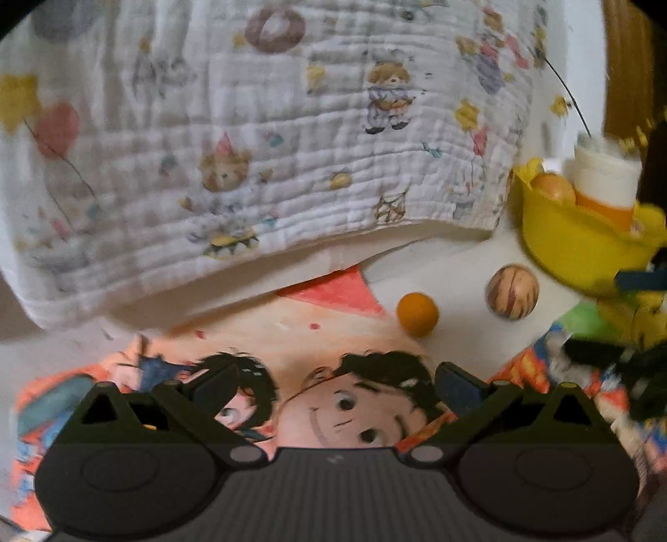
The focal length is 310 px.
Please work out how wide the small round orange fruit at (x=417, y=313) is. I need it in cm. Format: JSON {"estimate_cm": 3.1}
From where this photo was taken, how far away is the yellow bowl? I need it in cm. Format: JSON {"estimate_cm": 22.9}
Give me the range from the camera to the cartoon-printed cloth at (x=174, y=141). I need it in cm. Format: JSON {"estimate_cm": 13.5}
